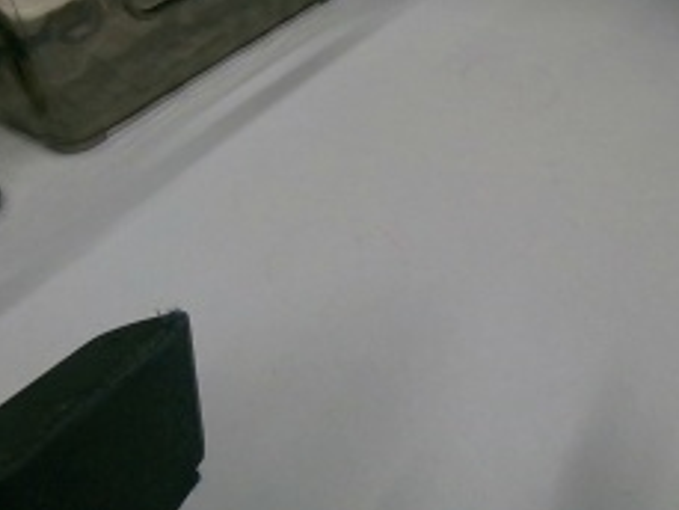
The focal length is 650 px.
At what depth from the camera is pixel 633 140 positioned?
0.232m

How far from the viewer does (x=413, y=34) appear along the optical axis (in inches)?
11.10

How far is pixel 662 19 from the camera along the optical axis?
301mm

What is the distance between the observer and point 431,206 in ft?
0.679

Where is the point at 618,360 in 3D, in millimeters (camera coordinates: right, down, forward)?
(76, 29, 165)

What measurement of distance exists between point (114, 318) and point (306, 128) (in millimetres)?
95

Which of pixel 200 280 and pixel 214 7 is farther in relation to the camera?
pixel 214 7

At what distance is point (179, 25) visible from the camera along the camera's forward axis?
0.770 feet

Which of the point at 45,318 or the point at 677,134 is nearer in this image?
the point at 45,318

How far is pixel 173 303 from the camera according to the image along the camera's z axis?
18.1cm

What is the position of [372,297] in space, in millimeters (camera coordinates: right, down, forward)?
(10, 12, 182)

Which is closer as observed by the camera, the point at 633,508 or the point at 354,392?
the point at 633,508

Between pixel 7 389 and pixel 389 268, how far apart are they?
99mm

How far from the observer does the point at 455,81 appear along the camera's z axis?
25.7 centimetres

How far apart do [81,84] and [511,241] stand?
13.9cm

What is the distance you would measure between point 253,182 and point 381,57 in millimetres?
89

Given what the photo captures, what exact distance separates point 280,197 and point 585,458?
120 millimetres

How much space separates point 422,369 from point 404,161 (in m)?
0.084

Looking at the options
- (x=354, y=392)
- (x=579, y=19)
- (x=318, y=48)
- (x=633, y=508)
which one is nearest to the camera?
(x=633, y=508)

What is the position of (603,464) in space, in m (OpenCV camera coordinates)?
(0.063, 0.050, 0.145)

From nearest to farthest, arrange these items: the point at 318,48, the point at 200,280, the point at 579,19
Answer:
the point at 200,280, the point at 318,48, the point at 579,19

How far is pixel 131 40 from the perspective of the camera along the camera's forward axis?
221 mm

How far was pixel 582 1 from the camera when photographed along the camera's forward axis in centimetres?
31.0
